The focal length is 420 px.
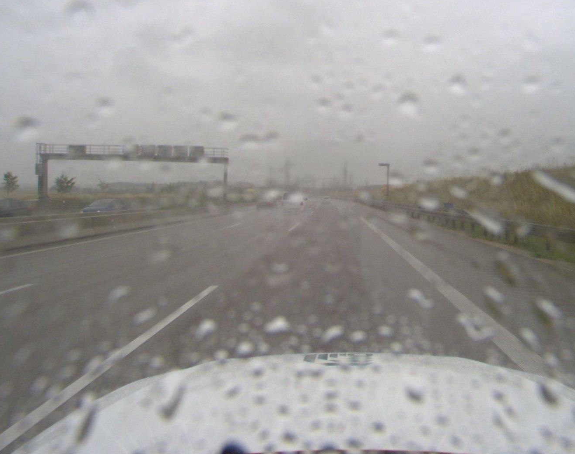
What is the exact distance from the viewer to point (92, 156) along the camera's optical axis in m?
47.1

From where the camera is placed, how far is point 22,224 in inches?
708

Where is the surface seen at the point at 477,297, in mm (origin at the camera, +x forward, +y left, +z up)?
(6176, -2856, -1037)

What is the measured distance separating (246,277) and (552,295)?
5048 mm

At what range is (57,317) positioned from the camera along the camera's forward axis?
5927 millimetres

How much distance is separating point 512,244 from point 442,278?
6.46 metres

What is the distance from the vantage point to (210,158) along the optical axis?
149 ft

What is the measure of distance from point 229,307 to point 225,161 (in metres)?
40.7

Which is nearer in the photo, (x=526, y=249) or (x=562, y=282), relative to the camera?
(x=562, y=282)

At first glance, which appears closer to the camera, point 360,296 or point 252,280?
point 360,296

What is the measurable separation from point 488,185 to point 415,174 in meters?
9.50

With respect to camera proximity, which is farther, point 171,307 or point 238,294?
point 238,294

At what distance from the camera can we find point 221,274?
8757 millimetres

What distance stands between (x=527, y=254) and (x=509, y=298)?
16.8ft

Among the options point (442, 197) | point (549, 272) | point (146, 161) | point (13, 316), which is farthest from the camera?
point (146, 161)

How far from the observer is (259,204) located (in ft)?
142

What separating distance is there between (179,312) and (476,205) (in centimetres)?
2328

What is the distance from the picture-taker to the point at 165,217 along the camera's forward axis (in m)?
27.1

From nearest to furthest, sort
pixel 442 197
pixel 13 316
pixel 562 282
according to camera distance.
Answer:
pixel 13 316 → pixel 562 282 → pixel 442 197

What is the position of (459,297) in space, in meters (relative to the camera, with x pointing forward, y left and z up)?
(6.15, -2.57, -1.03)

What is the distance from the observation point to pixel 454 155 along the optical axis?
23778 mm

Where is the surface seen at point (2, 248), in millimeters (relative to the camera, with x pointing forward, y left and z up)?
(14228, 8676, -581)

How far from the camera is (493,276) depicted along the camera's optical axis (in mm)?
7599
